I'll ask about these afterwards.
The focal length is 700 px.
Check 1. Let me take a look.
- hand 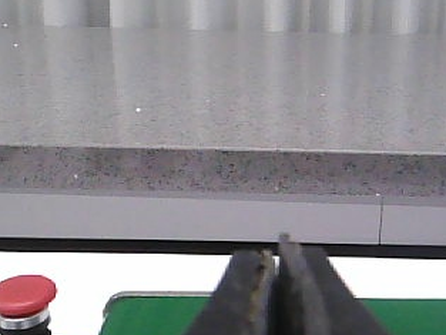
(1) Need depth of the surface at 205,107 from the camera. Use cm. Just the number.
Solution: 68.8
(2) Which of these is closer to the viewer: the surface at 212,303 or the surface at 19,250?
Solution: surface at 212,303
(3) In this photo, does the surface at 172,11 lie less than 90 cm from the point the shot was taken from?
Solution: no
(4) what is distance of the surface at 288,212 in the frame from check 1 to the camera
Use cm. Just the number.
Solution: 59.0
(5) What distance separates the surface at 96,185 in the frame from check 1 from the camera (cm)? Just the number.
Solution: 59.3
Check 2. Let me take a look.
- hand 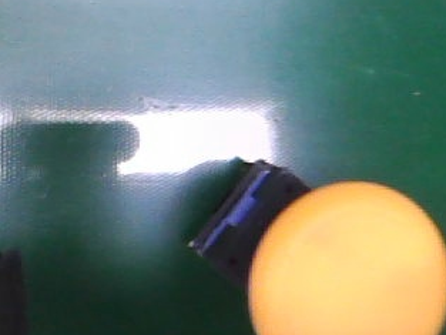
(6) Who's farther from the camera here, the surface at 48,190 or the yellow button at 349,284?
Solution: surface at 48,190
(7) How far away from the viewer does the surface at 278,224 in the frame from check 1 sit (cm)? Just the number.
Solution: 59.7
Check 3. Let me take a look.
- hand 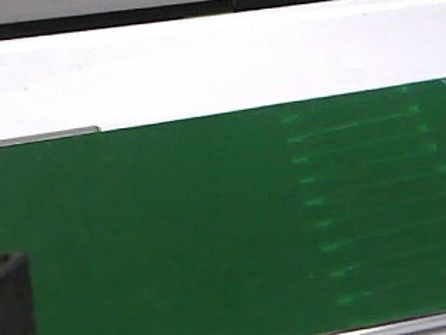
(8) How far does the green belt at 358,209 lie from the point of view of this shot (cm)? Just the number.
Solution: 35.3
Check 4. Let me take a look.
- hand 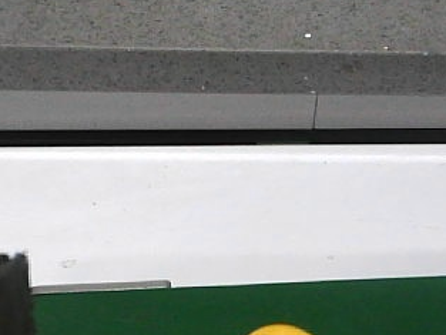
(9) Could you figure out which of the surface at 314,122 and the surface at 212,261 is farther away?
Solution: surface at 314,122
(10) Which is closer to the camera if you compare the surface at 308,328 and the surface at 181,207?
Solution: surface at 308,328
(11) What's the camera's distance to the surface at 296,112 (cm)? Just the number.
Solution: 55.6
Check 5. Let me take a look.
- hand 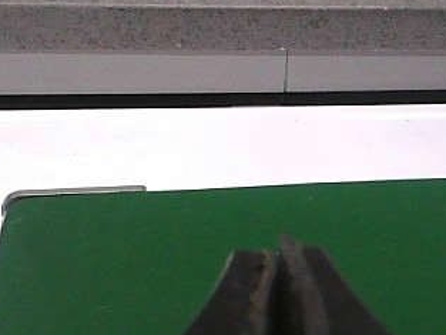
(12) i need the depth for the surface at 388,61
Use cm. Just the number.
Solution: 58.7
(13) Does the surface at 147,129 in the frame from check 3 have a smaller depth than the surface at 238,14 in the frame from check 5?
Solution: yes
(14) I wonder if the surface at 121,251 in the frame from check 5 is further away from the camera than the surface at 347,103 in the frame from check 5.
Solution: no
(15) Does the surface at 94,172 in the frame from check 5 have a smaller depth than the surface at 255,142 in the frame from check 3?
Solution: no
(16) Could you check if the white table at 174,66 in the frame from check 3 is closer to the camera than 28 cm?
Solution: no
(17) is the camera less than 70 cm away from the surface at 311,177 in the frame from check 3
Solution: yes
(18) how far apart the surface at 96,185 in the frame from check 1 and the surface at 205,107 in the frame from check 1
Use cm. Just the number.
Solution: 14.9
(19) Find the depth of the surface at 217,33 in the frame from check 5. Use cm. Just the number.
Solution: 56.2
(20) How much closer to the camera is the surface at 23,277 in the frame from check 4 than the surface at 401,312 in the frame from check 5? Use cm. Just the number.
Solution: 24.2
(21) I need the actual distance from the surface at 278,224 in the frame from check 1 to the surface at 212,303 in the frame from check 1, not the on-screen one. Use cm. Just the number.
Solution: 49.8
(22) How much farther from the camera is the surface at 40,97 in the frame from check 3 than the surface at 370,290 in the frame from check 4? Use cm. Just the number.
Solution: 13.9
